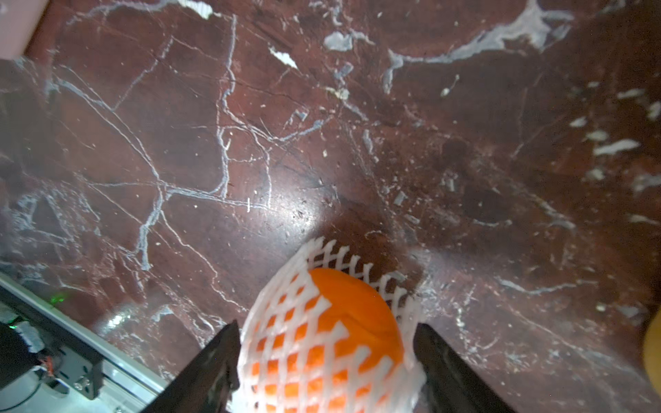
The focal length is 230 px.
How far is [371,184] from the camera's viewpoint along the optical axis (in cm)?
12.1

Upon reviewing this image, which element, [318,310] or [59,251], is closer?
[318,310]

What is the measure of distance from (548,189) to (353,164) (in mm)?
86

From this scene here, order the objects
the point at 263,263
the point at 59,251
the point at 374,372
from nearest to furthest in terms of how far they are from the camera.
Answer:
the point at 374,372 < the point at 263,263 < the point at 59,251

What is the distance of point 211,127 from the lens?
0.449ft

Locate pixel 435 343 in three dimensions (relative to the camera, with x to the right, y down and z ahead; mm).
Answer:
(38, 45, 79)

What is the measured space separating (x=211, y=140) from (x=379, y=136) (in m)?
0.098

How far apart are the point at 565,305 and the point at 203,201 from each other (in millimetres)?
206

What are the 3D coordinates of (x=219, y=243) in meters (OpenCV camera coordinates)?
(-0.073, 0.026, 0.161)

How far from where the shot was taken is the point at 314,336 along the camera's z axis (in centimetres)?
8.8

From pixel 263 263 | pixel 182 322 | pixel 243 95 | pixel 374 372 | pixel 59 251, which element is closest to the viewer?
pixel 374 372

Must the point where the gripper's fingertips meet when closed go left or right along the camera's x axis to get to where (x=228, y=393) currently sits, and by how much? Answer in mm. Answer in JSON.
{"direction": "left", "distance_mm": 36}

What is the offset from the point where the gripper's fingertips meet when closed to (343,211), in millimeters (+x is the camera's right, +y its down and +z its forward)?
(10, -47, 34)

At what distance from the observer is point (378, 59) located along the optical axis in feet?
0.340

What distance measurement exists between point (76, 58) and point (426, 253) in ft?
0.796

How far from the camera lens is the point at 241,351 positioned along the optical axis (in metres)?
0.097

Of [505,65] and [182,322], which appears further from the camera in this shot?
[182,322]

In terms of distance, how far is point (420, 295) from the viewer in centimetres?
13.1

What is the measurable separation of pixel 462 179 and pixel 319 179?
0.070 meters

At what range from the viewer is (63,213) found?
20.2 centimetres

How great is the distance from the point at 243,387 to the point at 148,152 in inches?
5.75

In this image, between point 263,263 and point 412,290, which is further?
point 263,263

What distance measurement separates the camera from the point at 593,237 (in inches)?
3.96

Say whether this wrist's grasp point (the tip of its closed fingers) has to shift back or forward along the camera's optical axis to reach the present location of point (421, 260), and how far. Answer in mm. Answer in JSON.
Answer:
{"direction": "forward", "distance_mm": 30}

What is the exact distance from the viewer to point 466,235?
11.5 cm

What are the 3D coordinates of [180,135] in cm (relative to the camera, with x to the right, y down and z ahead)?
(-9.0, -3.9, 14.4)

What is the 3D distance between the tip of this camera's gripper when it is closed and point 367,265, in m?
0.048
